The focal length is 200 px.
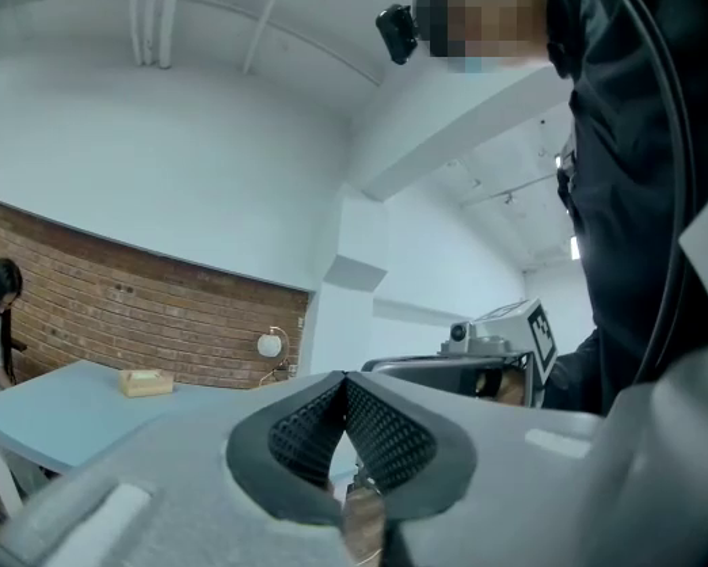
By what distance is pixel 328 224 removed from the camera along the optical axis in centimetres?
132.4

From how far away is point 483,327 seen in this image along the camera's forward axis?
0.587ft

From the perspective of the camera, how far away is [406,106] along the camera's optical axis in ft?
3.503

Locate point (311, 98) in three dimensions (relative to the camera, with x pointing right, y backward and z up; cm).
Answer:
(-38.7, -147.9, 173.0)

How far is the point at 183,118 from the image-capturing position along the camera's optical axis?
85.4 centimetres

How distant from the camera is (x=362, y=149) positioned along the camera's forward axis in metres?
1.437

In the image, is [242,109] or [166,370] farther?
[242,109]

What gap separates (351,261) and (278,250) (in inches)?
17.81

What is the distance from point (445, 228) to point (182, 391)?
118.01 inches

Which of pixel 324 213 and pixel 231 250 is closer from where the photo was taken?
pixel 231 250

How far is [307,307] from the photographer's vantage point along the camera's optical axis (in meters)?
1.392

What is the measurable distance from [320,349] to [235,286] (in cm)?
64.6

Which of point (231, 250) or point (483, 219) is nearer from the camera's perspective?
point (231, 250)

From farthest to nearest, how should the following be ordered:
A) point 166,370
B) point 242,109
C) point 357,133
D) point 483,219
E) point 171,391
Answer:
point 483,219, point 357,133, point 242,109, point 166,370, point 171,391

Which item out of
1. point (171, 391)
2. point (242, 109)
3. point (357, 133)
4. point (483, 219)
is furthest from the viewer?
point (483, 219)

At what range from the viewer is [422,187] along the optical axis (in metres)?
2.370

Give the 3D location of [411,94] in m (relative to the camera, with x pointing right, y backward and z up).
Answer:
(0.397, -1.039, 1.258)

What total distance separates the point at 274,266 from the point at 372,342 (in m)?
1.016

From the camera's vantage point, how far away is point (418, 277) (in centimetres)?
205.4

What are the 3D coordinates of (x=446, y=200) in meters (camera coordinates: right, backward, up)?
(1.353, -2.697, 1.201)

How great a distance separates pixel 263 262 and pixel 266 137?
93.4 cm

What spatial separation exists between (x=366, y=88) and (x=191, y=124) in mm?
1457

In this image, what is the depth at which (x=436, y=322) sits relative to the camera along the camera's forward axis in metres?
2.231
